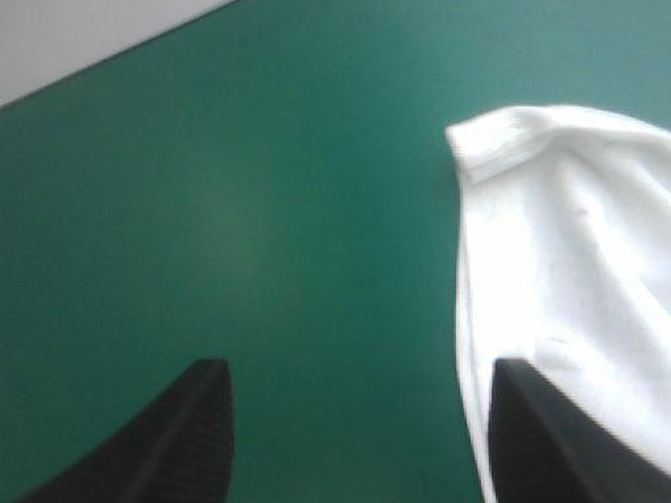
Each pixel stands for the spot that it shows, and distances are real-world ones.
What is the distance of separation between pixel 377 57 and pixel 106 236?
0.152 metres

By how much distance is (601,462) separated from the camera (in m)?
0.082

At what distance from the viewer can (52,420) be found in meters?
0.304

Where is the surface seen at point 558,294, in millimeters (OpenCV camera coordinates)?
(81, 16, 236)

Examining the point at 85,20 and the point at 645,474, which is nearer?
the point at 645,474

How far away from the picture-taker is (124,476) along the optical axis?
0.080m

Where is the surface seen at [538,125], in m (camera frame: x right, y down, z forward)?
(0.078, -0.049, 0.249)

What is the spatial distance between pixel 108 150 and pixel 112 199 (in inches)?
1.01

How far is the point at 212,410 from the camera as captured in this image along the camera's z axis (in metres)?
0.106

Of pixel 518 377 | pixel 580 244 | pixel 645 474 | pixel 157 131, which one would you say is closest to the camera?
pixel 645 474

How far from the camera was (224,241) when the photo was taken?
11.43 inches

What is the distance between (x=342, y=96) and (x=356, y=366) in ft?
0.380

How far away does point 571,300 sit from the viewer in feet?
0.766

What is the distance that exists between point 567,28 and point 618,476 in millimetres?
215

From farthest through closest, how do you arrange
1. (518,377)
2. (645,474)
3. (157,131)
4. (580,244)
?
(157,131) → (580,244) → (518,377) → (645,474)

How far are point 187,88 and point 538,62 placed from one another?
0.162 metres

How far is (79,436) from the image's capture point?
0.297 m

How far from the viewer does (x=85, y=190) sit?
0.324 metres

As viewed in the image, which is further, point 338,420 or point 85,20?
point 85,20

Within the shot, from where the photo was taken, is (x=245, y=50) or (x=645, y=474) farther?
(x=245, y=50)

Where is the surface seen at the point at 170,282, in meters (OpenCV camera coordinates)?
(-0.074, 0.014, 0.296)

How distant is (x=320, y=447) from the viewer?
0.258m

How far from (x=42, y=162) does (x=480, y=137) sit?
0.220m
